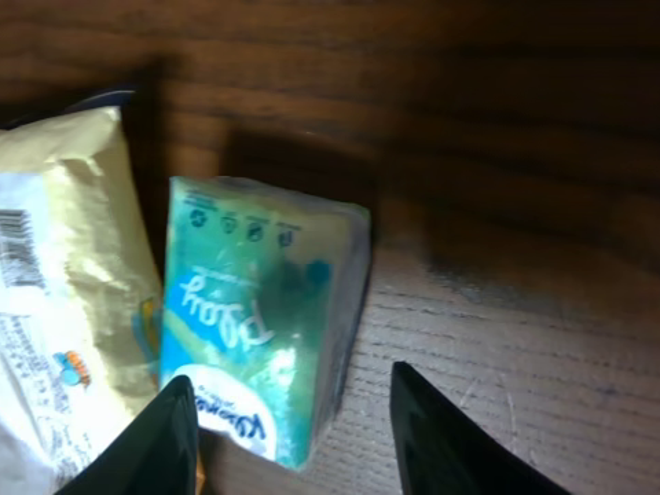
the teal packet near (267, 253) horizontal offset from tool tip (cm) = left by 0.3
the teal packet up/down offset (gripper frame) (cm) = up by 2.4
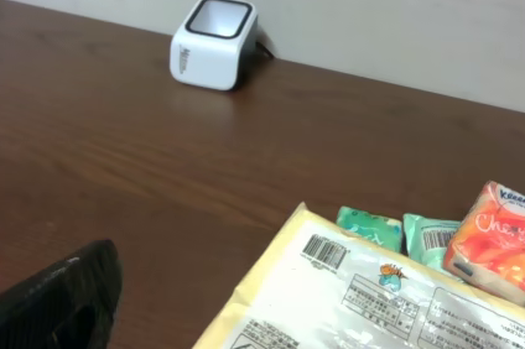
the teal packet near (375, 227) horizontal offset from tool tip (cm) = right by 4.2
